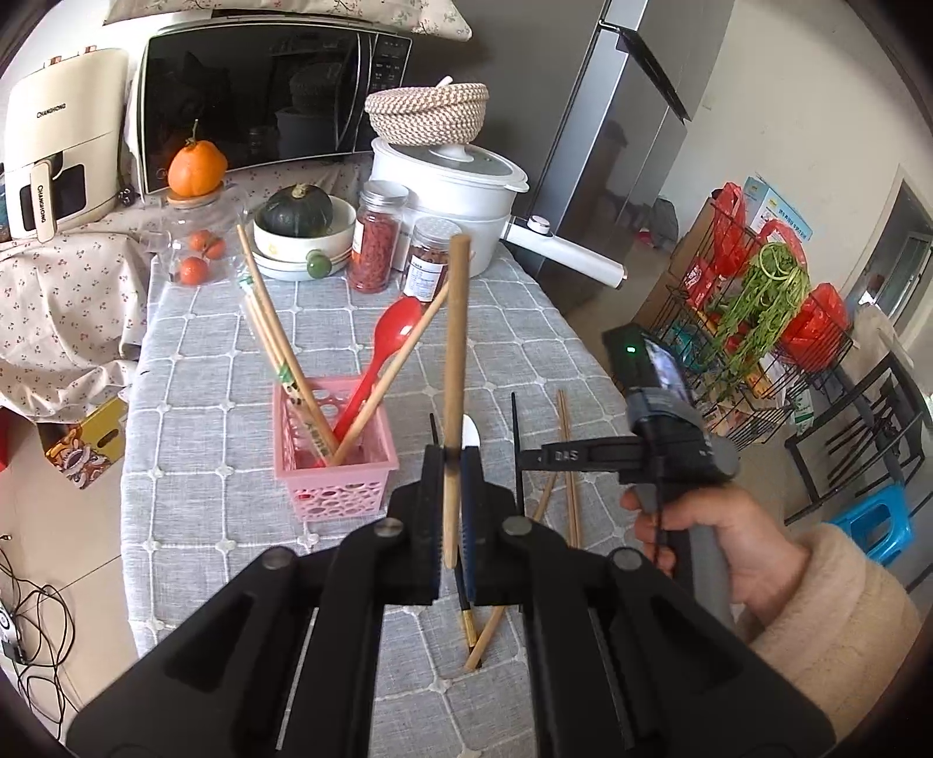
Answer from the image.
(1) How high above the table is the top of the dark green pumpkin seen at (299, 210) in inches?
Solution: 4.5
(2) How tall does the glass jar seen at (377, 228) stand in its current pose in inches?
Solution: 5.6
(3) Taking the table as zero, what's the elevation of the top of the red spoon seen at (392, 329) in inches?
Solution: 5.8
